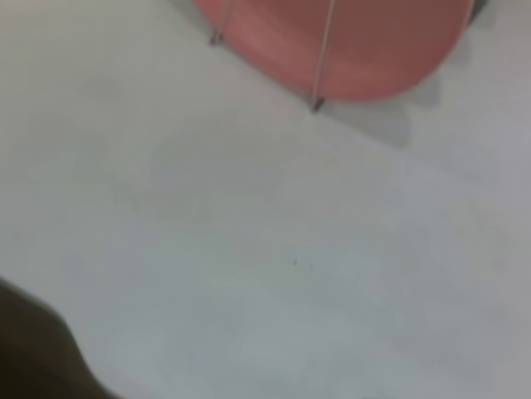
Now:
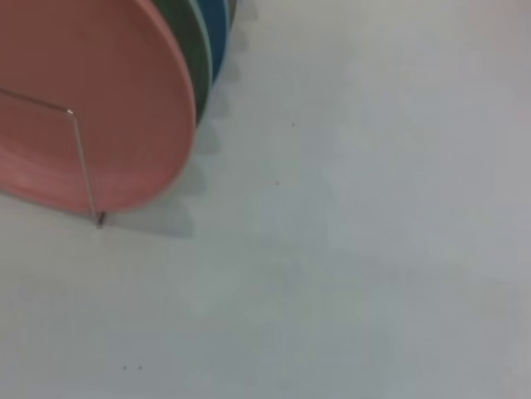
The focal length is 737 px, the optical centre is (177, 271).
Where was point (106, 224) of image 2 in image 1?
[321, 110]
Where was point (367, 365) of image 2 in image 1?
out of view
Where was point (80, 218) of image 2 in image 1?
[298, 98]
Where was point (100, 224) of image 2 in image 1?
[315, 109]
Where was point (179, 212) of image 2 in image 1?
[401, 121]
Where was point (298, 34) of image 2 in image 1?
out of view
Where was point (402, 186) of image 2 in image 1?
out of view
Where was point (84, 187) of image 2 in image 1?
[313, 67]
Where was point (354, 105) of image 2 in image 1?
out of view
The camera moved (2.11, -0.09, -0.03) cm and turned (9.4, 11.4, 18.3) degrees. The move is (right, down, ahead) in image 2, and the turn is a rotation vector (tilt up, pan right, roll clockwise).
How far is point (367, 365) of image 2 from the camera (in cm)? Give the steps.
Match in image 1: out of view, so can't triangulate
Depth by eye ~ 46.5 cm
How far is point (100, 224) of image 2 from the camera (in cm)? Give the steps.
Match in image 1: (315, 109)
Lens distortion: small
Without the rotation = (315, 109) rotated by (-9.4, -11.4, -18.3) degrees = (131, 221)
Disparity in x = 131 - 100 = 31 px
Pixels from centre = 131 - 177 = -46 px
Depth = (focal length * move right - pixels from centre * move ahead) / disparity = (737 * 2.11 - (-46) * (-0.03)) / 31 = (1555.07 - 1.38) / 31 = 1553.69 / 31 = 50.1 cm
